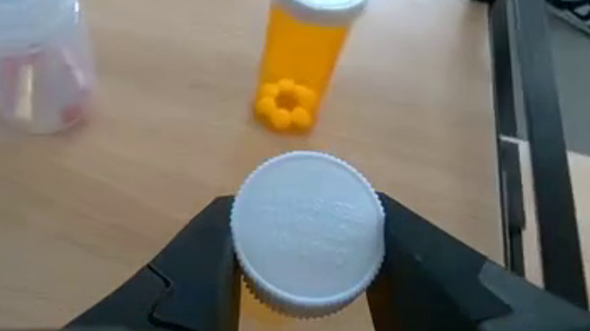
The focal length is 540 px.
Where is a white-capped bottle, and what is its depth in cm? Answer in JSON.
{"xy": [308, 229], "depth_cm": 9.1}
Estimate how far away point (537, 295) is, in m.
0.066
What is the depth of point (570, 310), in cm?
6.3
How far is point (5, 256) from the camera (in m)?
0.150
